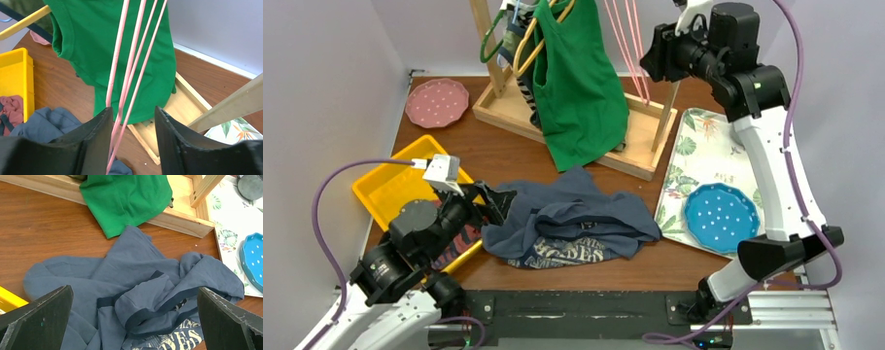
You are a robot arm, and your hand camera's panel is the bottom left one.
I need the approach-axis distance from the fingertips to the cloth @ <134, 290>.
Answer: 10.9 cm
